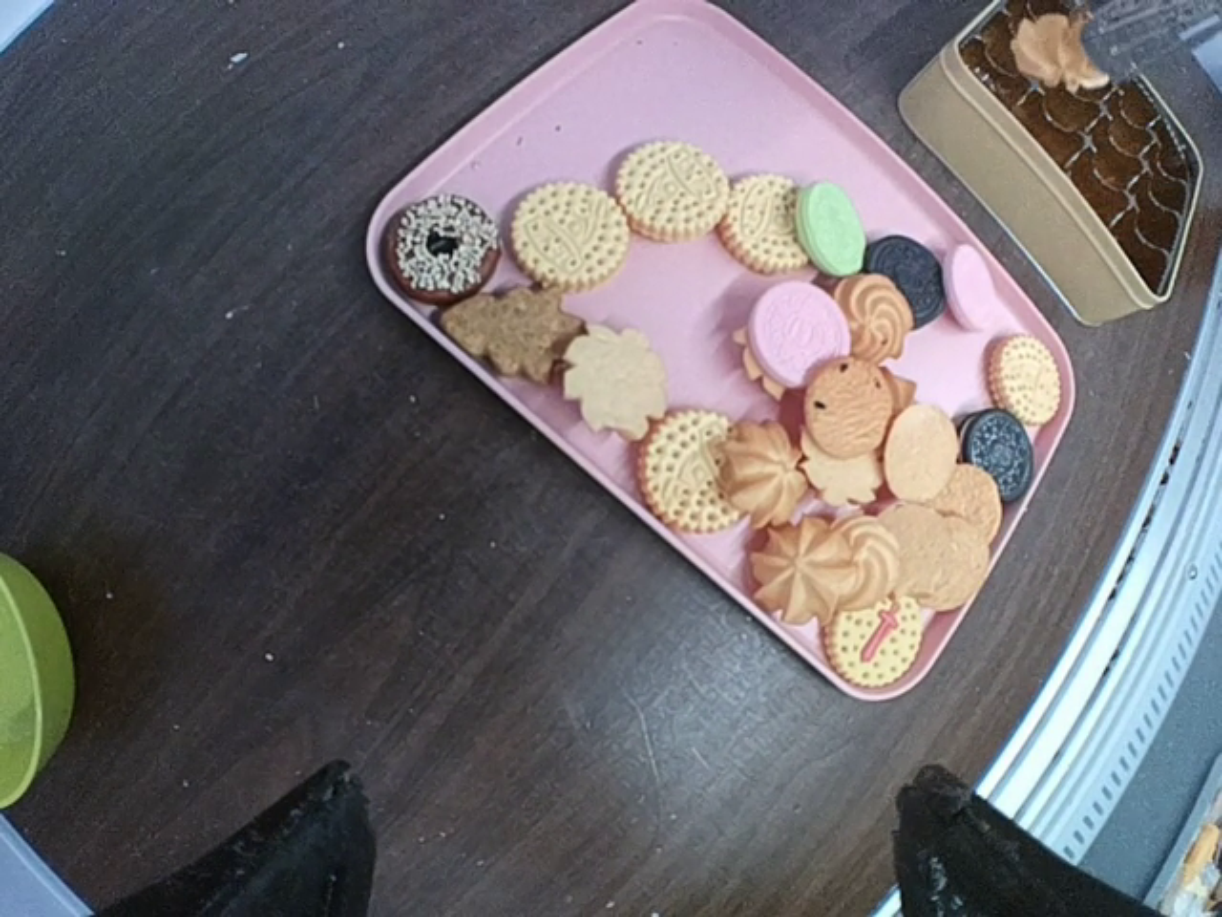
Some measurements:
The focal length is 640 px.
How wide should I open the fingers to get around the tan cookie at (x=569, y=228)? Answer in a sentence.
That'd be about 46 mm.
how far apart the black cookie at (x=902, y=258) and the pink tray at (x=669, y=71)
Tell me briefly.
142 mm
